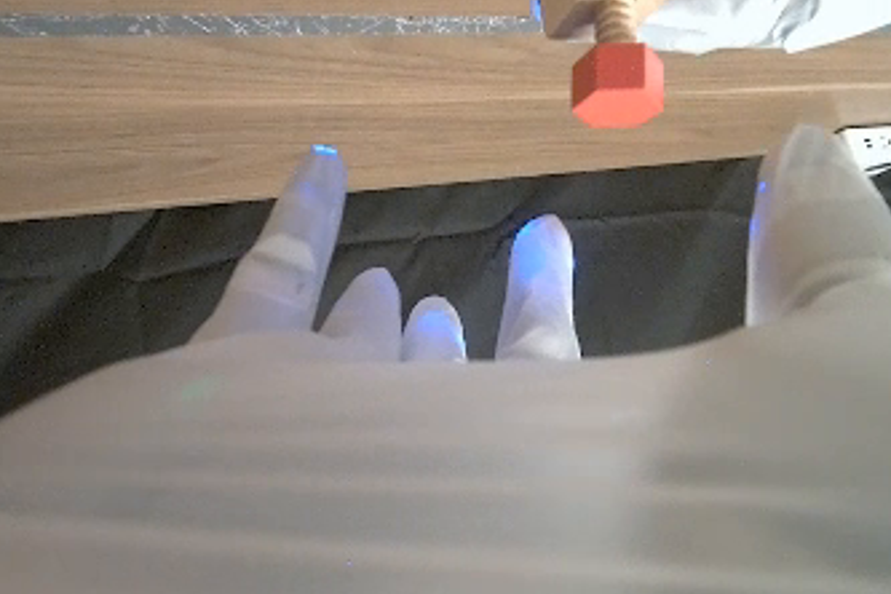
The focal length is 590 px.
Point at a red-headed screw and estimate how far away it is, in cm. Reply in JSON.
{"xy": [614, 78], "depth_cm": 16.0}
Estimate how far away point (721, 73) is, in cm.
57.9
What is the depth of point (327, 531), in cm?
5.8
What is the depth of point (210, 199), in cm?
56.4
